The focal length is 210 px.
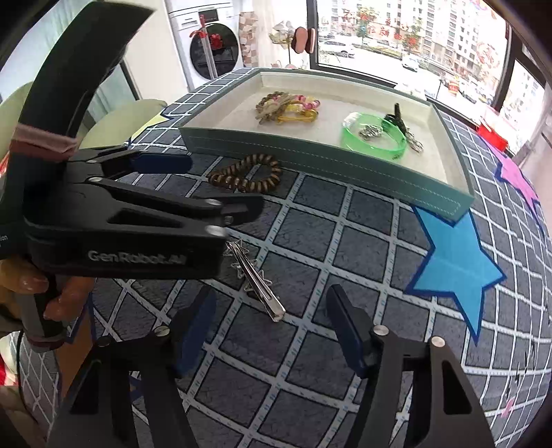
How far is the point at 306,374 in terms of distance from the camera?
10.1 cm

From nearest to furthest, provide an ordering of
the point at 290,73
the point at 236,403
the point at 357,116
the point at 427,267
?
the point at 236,403 < the point at 427,267 < the point at 357,116 < the point at 290,73

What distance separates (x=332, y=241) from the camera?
0.470ft

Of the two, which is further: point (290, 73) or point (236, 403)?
point (290, 73)

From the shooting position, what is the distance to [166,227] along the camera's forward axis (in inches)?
2.86

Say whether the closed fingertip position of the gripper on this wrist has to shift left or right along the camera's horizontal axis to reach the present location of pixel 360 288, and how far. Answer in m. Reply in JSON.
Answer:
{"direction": "right", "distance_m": 0.056}

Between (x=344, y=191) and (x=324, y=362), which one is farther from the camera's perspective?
(x=344, y=191)

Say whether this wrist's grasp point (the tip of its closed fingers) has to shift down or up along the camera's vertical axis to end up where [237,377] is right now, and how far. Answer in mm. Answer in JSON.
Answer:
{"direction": "down", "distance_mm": 46}

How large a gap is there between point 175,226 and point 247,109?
9.53 inches

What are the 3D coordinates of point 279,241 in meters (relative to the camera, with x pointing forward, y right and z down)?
(0.147, 0.006, 0.004)

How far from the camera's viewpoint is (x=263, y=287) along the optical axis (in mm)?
123

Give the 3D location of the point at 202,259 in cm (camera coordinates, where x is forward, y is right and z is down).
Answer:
(7.5, -2.5, 0.9)

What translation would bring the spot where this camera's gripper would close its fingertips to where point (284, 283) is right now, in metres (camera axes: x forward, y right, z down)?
(0.002, 0.008, -0.006)

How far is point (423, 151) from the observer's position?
188mm

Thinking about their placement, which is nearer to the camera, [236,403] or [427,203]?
[236,403]

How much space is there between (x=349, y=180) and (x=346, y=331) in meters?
0.126

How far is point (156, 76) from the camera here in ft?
2.174

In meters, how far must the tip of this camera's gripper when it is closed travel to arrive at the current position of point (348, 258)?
0.056

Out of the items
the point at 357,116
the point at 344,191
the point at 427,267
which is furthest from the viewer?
the point at 357,116

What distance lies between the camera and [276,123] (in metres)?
0.222

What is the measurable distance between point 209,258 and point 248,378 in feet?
0.261

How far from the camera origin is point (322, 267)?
0.134 m

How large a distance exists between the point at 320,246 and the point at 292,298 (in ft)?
0.133

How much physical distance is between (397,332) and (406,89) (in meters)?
1.833

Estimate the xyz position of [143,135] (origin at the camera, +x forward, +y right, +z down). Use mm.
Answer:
(263, -199, -158)

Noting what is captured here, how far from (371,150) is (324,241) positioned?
10.5cm

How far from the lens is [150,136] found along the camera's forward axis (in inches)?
10.05
